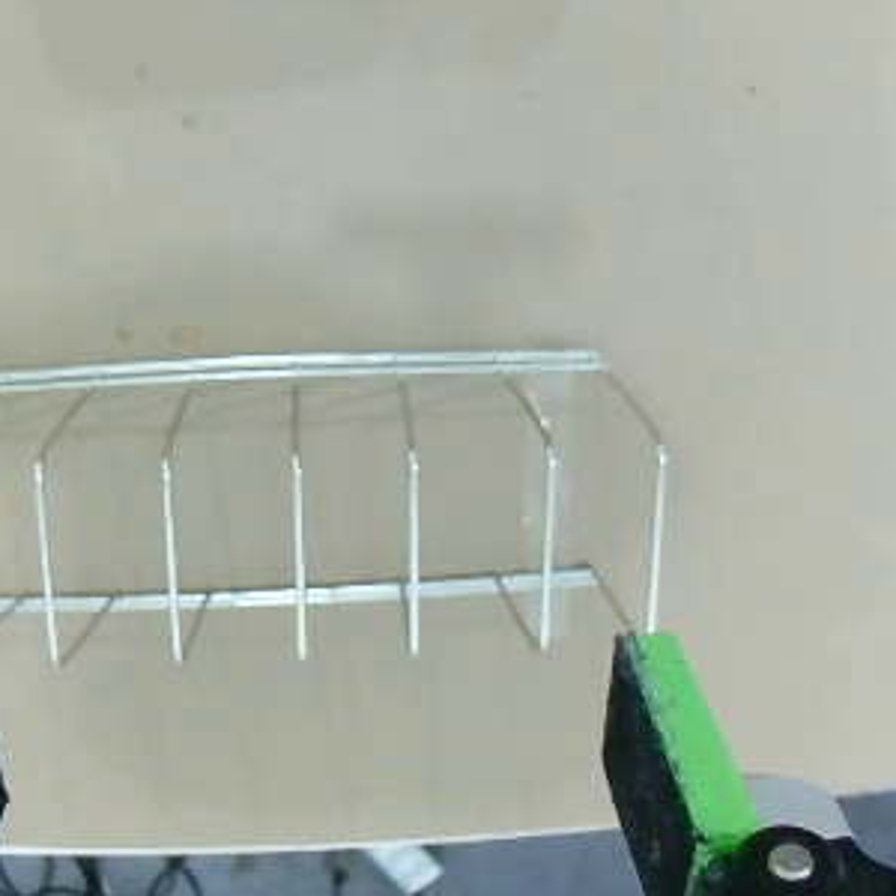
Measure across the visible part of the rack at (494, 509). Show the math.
Real size ≈ 11.1 cm
Edges: (188, 363), (195, 644)
Size in the image = sqrt((195 - 188)^2 + (644 - 363)^2) = 281 px
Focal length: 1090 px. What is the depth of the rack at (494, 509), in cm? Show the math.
Depth = focal length * real size / size in the image = 1090 * 11.1 / 281 = 43.1 cm
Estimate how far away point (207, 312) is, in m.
0.396
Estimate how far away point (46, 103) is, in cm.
37.9
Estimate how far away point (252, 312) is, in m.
0.396
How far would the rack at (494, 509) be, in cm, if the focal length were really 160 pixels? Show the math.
Depth = focal length * real size / size in the image = 160 * 11.1 / 281 = 6.3 cm
